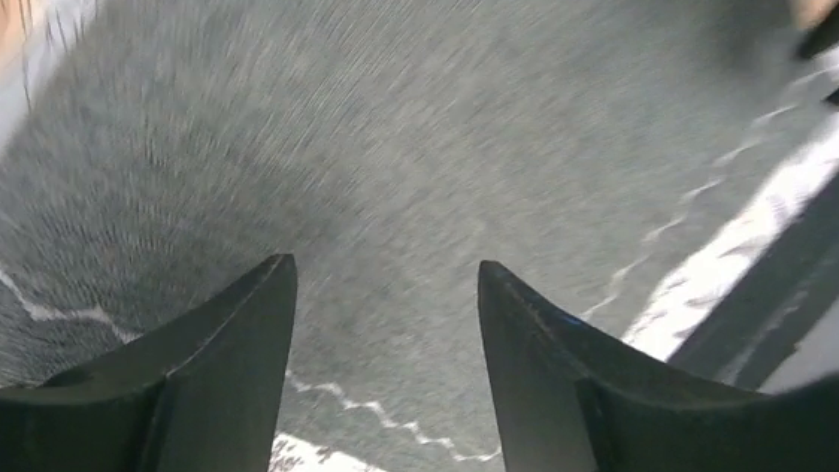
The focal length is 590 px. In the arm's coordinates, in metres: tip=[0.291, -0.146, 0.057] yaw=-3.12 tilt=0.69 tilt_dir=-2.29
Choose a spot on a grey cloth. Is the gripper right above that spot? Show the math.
Grey cloth: at (393, 60)
Where the gripper would land: (330, 222)
Offset right in the picture ≈ 0.020 m
Offset up in the picture ≈ 0.047 m
Picture right, in the arm's axes = (cos(yaw), sin(yaw)) = (cos(-3.12), sin(-3.12)) = (-1.000, -0.022)
Picture up, in the arm's axes = (-sin(yaw), cos(yaw)) = (0.022, -1.000)
Move = offset right × picture right + offset up × picture up = 0.020 × (-1.000, -0.022) + 0.047 × (0.022, -1.000) = (-0.019, -0.047) m
Target = tip + move = (0.291, -0.146) + (-0.019, -0.047) = (0.272, -0.193) m
Length of the move = √((-0.019)² + (-0.047)²) = 0.051 m
Lined up (within 0.02 m)? 0.051 ≥ 0.02, so no
